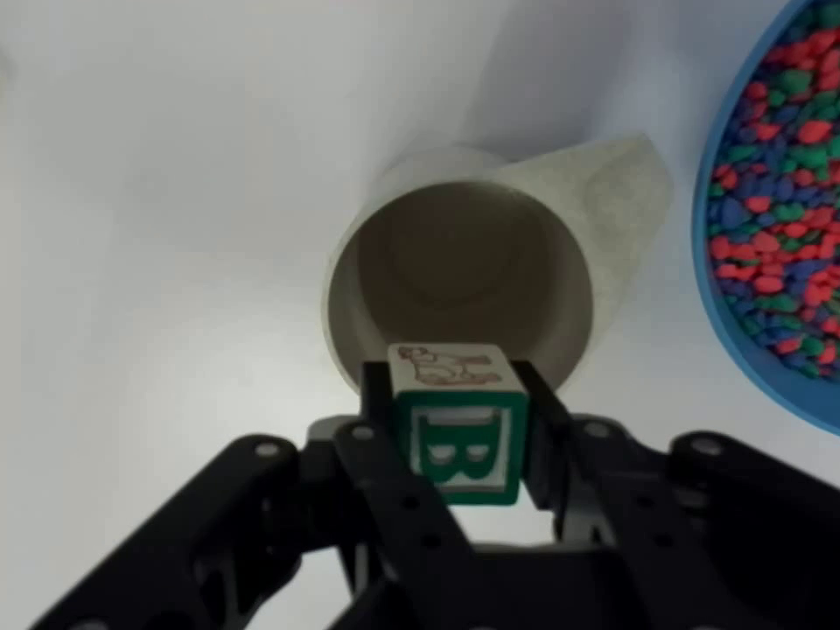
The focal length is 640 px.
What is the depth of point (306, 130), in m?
0.269
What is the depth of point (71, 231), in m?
0.300
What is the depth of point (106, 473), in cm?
34.6
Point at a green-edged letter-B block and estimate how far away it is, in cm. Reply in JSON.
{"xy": [464, 449], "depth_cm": 15.0}
